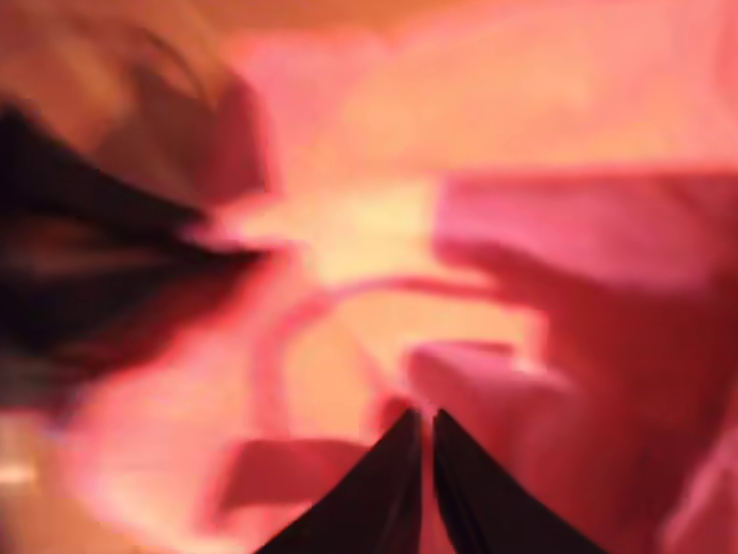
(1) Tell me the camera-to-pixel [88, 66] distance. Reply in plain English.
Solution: The depth is 31.6 centimeters.
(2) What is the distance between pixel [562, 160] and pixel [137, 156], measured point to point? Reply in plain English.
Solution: About 17.9 centimeters, straight-line.
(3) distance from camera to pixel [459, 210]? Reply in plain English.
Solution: Maybe 21.2 centimeters.
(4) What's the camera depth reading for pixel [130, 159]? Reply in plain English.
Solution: Close to 29.1 centimeters.
